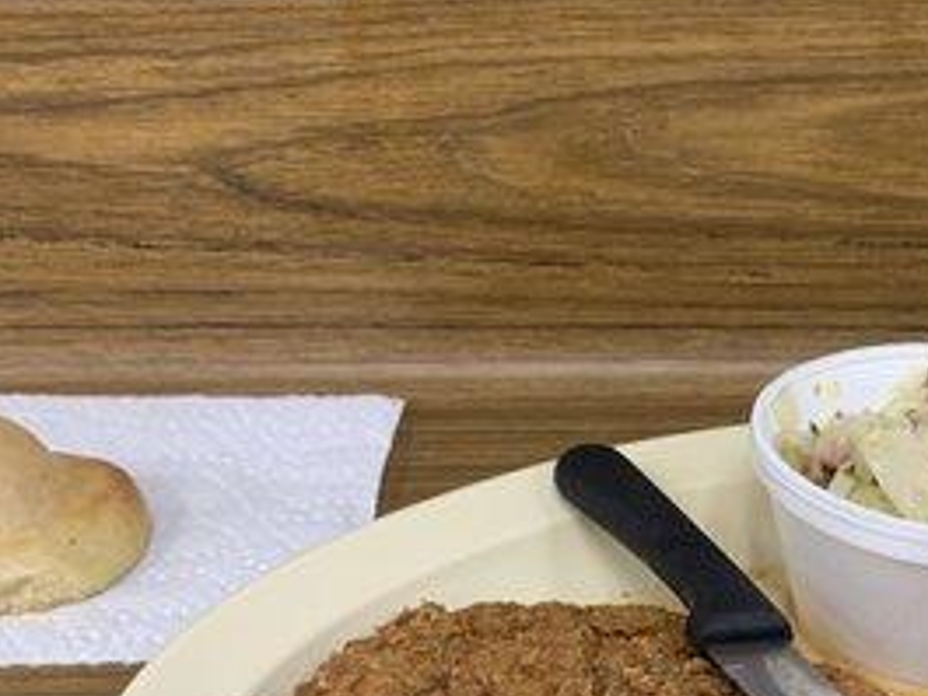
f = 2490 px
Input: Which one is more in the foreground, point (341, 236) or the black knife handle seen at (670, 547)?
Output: black knife handle seen at (670, 547)
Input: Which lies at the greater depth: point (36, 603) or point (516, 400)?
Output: point (516, 400)
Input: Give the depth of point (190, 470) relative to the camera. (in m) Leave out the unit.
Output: 0.659
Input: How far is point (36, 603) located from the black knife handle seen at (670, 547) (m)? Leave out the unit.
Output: 0.154
